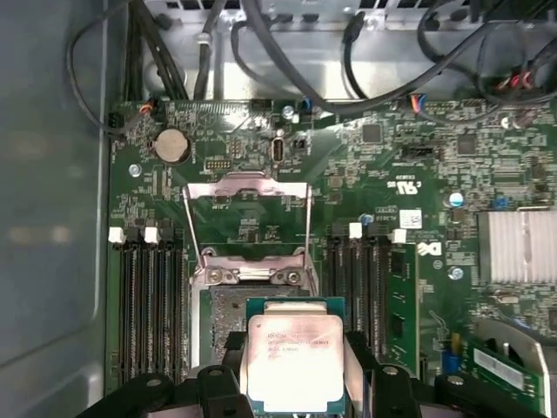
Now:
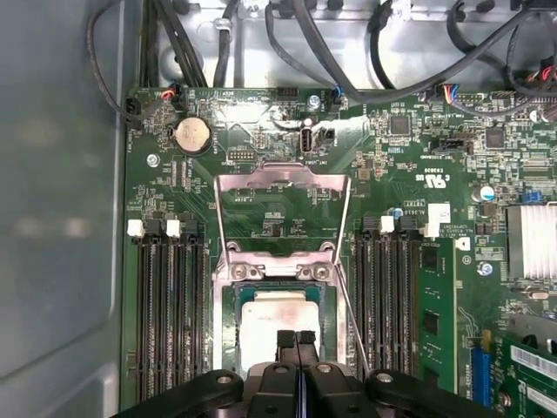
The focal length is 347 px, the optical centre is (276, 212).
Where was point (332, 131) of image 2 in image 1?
[303, 140]
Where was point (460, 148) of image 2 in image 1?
[431, 155]
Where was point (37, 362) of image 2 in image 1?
[16, 361]
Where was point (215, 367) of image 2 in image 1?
[193, 366]
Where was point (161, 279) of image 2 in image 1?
[142, 282]
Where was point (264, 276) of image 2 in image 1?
[239, 280]
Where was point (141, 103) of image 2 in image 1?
[124, 116]
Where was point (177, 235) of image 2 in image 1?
[155, 242]
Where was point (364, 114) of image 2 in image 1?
[336, 123]
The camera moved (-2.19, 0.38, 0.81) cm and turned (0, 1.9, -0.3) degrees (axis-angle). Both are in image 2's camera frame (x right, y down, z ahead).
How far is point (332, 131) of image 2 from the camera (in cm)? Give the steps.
Same point in image 1: (303, 140)
Lens distortion: small
Without the rotation = (303, 140) rotated by (0, -1.9, 0.3) degrees = (292, 140)
Shift in x = 292 - 332 = -40 px
Pixels from centre = 292 - 276 = 16 px
Depth = (focal length * move right - pixels from centre * move ahead) / shift = (347 * (-2.19) - 16 * 0.81) / (-40) = (-759.93 - 12.96) / (-40) = -772.89 / (-40) = 19.3 cm
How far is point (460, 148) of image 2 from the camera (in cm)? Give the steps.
Same point in image 1: (431, 155)
Lens distortion: small
Without the rotation = (431, 155) rotated by (0, -1.9, 0.3) degrees = (418, 157)
Shift in x = 418 - 460 = -42 px
Pixels from centre = 418 - 276 = 142 px
Depth = (focal length * move right - pixels from centre * move ahead) / shift = (347 * (-2.19) - 142 * 0.81) / (-42) = (-759.93 - 115.02) / (-42) = -874.95 / (-42) = 20.8 cm
